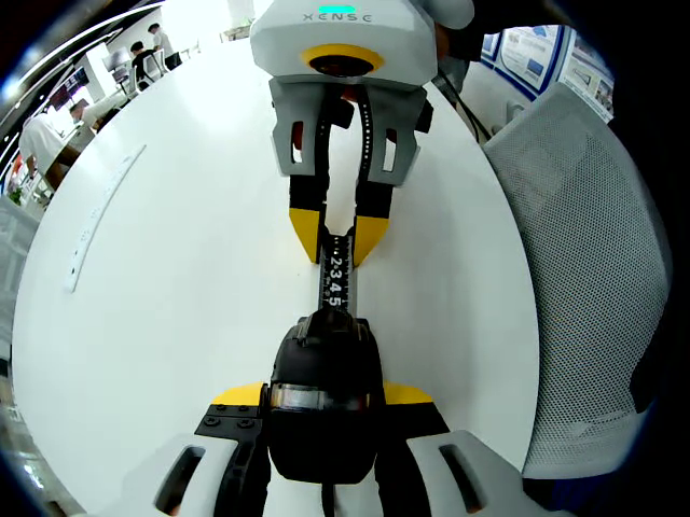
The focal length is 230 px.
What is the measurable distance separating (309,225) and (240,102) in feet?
1.112

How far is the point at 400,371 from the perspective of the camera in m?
0.147

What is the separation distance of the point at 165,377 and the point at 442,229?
0.916 feet

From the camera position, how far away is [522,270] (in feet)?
0.572

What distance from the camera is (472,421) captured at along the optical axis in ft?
0.417

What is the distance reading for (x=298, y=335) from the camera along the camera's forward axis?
0.301 feet

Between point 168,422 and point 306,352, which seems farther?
point 168,422

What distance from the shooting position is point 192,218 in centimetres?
19.9

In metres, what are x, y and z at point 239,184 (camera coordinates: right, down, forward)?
(-0.100, -0.092, 0.213)

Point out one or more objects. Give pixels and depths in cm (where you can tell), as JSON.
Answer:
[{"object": "blade", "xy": [332, 282], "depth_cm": 16.3}, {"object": "mesh office chair", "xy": [588, 260]}, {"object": "black tape measure", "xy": [325, 393], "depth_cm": 7.0}]

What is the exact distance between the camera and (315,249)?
0.542 ft

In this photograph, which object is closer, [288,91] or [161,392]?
[288,91]

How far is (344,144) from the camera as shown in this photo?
0.234 metres

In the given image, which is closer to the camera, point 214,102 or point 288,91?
point 288,91

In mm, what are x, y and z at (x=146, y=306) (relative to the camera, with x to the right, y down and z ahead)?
(-182, 33, 163)

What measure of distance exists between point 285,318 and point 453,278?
0.138m

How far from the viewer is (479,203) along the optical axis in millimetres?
204

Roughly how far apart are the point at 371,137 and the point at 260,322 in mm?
145
